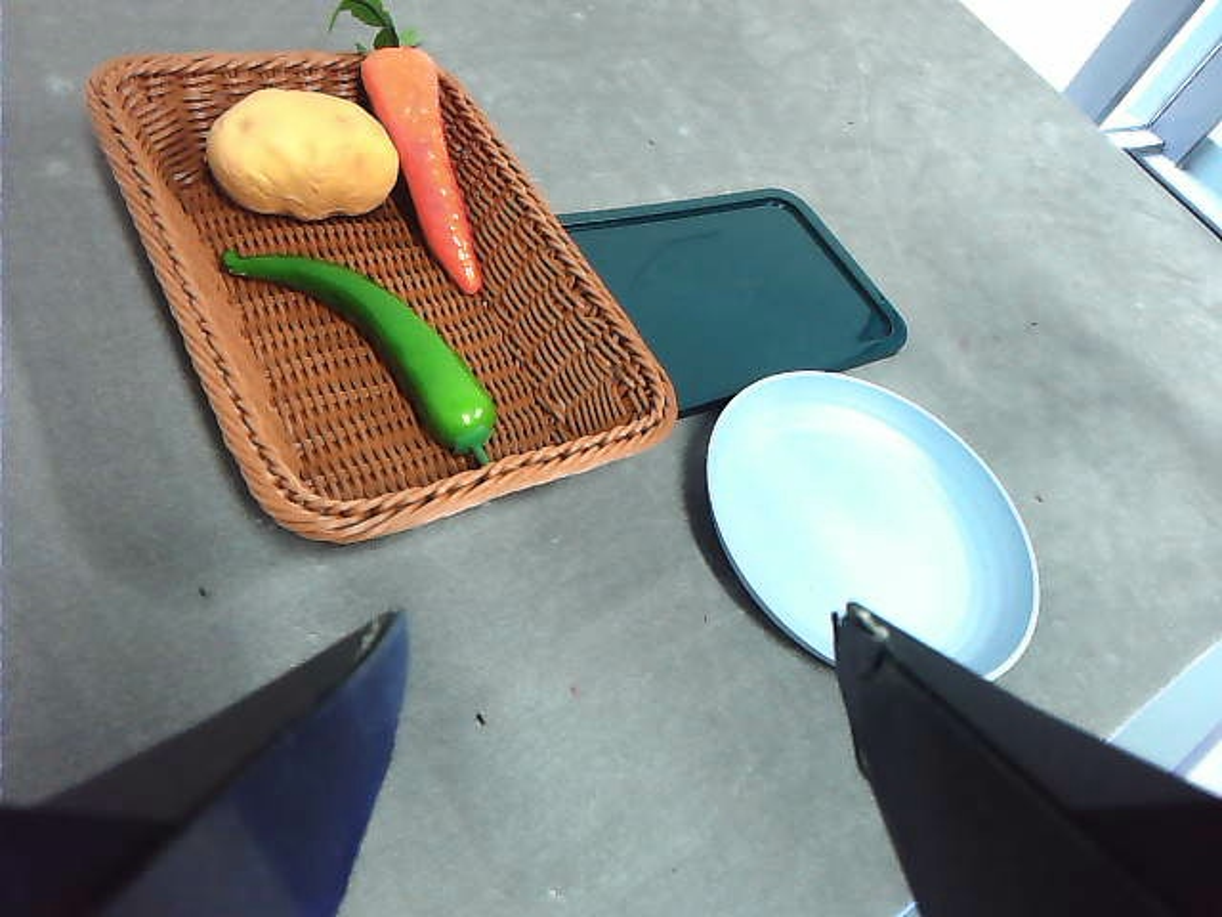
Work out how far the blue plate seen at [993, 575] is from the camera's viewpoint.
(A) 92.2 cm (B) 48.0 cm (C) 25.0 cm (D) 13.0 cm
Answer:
B
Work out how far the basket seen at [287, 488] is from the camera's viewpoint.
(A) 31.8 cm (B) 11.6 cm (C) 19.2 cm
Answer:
A
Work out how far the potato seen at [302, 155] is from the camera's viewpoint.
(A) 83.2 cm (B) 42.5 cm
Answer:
B
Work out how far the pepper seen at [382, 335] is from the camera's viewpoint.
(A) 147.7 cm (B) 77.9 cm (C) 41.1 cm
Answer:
C
